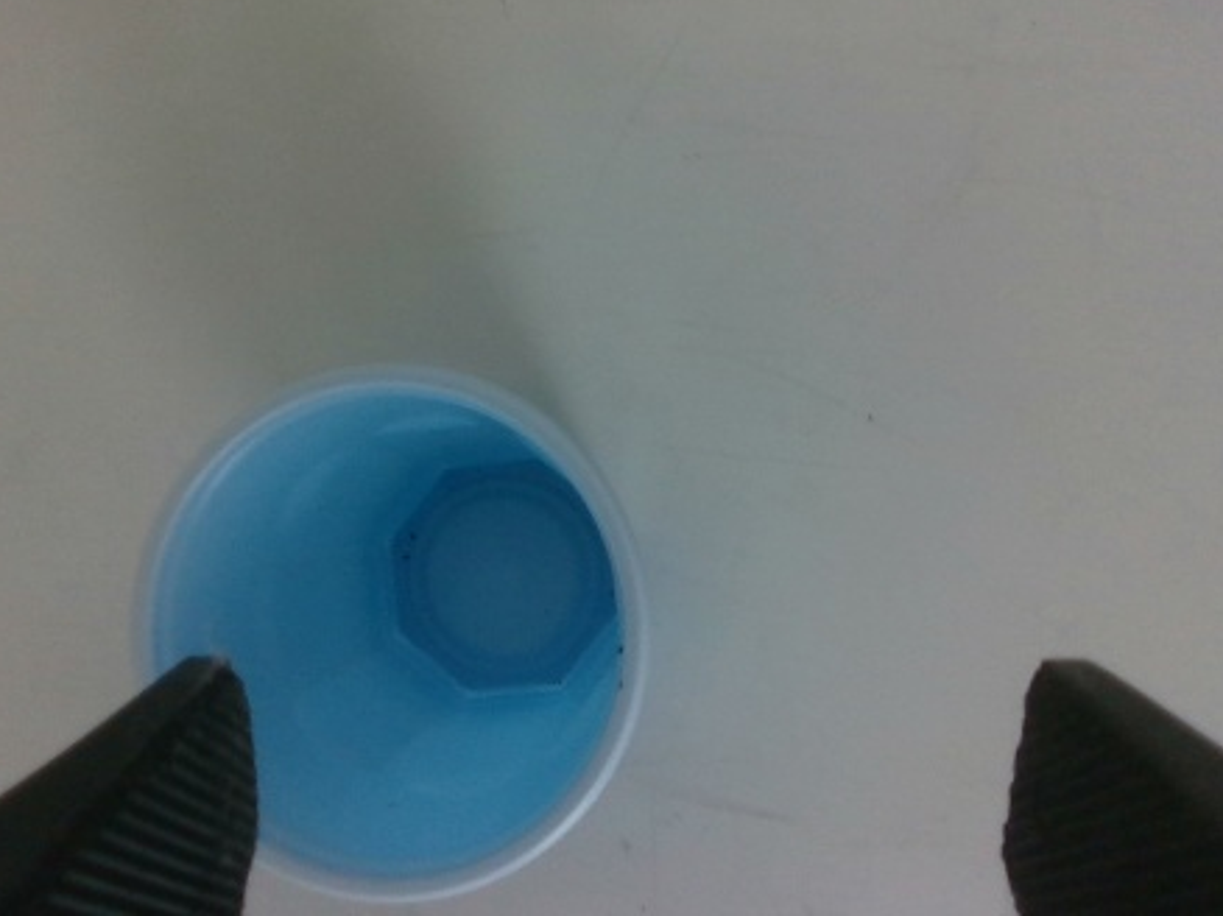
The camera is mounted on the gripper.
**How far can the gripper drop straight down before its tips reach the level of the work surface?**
The tips are 12.5cm up.

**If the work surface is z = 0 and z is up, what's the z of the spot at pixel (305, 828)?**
It's 7.2cm up.

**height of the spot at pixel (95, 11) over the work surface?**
It's 0.0cm up.

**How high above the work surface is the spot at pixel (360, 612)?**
It's 1.9cm up.

